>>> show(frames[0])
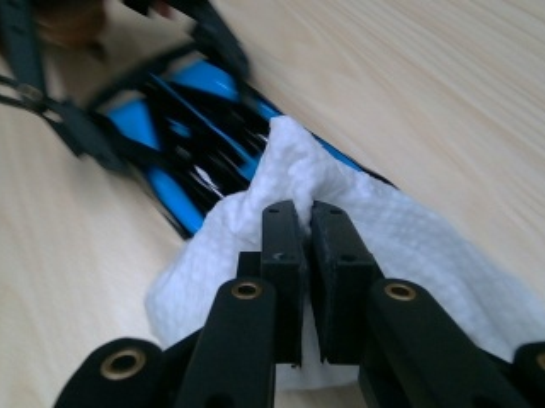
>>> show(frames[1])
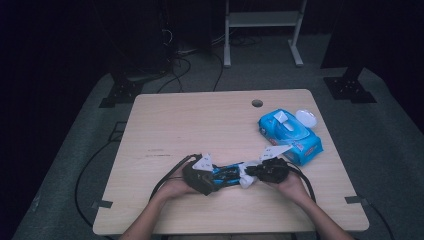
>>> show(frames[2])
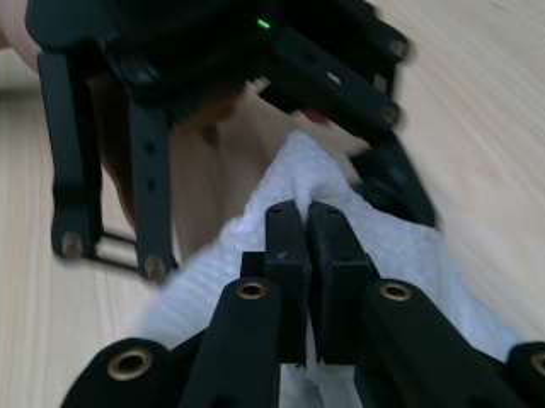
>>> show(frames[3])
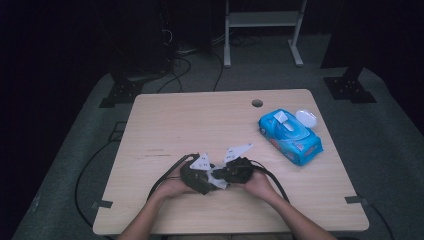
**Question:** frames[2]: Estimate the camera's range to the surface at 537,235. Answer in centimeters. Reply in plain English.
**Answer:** About 14.7 centimeters.

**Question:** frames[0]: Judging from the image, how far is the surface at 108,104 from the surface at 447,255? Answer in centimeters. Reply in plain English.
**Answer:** Looks like 14.7 centimeters.

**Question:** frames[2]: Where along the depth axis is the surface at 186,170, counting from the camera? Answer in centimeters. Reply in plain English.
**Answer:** About 18.4 centimeters from the camera.

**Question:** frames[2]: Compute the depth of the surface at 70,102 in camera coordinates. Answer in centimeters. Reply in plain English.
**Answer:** I'd estimate 9.3 centimeters.

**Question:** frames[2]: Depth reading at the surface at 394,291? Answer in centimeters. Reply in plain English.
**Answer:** Its depth is about 6.7 centimeters.

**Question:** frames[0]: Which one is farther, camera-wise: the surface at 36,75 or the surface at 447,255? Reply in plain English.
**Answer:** The surface at 36,75, it's more distant.

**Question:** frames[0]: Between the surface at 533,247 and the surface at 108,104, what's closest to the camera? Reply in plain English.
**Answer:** Going with the surface at 533,247.

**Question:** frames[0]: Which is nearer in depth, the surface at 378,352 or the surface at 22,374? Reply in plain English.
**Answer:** The surface at 378,352, by the look of it.

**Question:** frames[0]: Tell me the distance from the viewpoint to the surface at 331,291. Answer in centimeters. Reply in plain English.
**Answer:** That's 7.0 centimeters.

